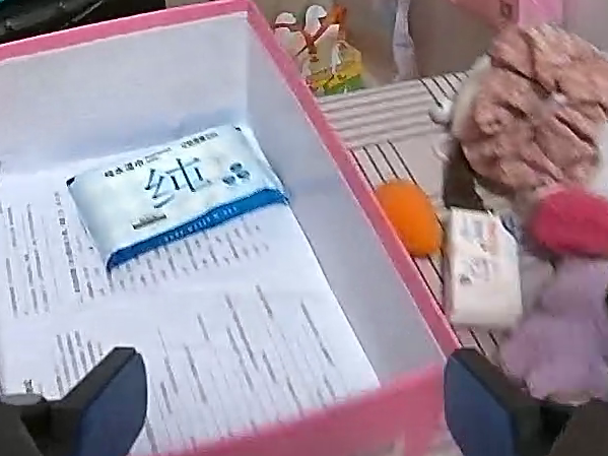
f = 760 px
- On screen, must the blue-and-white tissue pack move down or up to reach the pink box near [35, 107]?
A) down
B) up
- B
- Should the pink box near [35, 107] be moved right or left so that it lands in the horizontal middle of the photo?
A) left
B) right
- B
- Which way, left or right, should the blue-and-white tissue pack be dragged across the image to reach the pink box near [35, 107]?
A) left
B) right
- A
